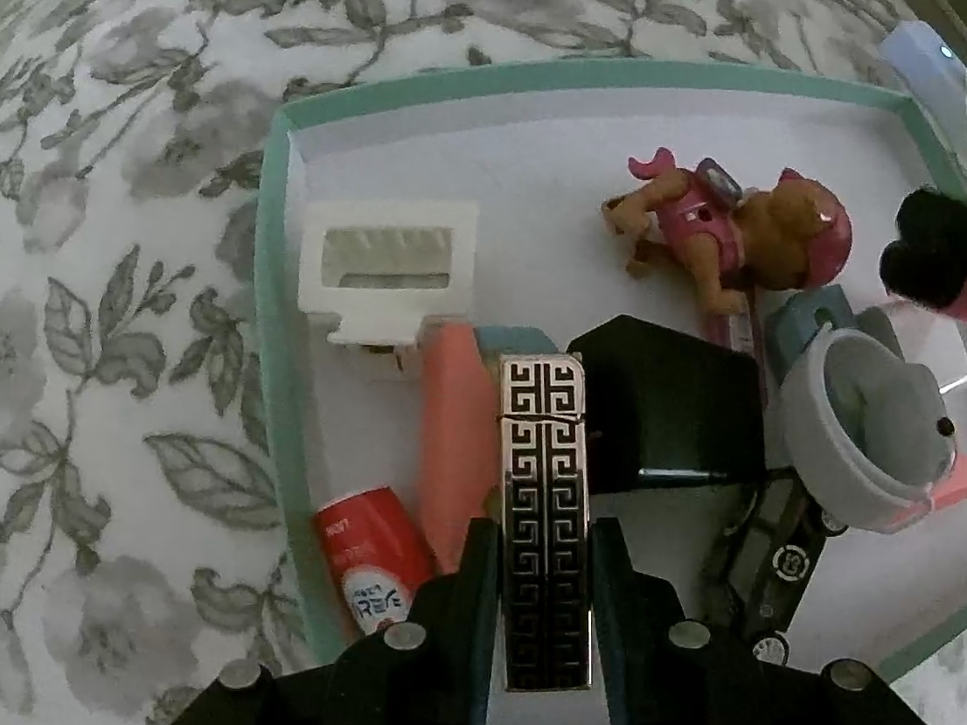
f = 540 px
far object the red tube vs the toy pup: the toy pup
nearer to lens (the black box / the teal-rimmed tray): the black box
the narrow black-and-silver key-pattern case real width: 1.8 centimeters
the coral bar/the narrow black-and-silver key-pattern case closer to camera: the narrow black-and-silver key-pattern case
